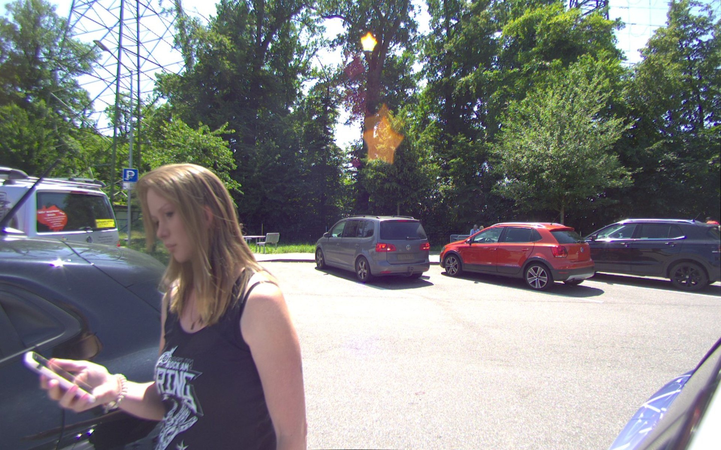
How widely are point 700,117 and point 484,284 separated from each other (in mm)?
25177

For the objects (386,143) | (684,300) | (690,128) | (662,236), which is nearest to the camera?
(684,300)

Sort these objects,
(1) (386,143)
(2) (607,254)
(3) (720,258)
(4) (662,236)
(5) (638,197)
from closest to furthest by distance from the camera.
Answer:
1. (3) (720,258)
2. (4) (662,236)
3. (2) (607,254)
4. (1) (386,143)
5. (5) (638,197)

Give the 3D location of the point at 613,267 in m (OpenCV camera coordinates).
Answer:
(6.62, 1.15, 9.59)

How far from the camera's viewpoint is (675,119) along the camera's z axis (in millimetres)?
22009

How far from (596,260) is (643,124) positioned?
1825 centimetres

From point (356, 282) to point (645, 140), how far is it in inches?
803

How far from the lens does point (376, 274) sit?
8874 millimetres

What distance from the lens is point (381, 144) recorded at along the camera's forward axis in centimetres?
1858

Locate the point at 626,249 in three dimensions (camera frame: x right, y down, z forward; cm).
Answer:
(682, 70, 937)

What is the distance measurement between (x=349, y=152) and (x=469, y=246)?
17940 mm

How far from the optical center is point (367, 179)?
19084 mm

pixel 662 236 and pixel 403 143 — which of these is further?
pixel 403 143

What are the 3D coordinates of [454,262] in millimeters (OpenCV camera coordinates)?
(2726, 1104, 10249)

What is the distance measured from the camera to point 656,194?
19841 millimetres

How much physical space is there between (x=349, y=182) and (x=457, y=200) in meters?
9.81

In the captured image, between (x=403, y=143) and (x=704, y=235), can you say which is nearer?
(x=704, y=235)

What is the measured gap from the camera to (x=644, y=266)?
9.01 metres

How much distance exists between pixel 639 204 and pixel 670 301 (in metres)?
16.1

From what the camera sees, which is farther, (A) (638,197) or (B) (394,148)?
(A) (638,197)

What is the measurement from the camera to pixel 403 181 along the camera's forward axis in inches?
702

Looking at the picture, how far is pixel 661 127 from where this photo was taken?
856 inches

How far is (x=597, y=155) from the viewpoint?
17574mm
